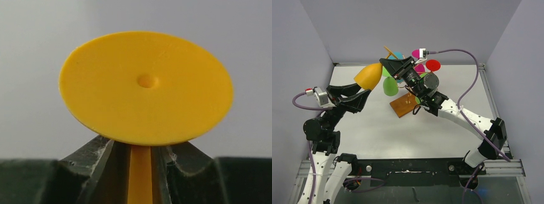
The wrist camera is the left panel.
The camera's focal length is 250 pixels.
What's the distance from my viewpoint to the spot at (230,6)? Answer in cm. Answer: 62.4 cm
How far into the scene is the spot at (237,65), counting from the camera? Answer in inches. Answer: 25.1 in
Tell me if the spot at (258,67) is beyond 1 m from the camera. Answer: no
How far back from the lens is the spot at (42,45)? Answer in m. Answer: 0.612 m
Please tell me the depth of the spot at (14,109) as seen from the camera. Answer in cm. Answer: 62.6 cm
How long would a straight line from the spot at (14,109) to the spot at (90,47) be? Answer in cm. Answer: 58.0 cm
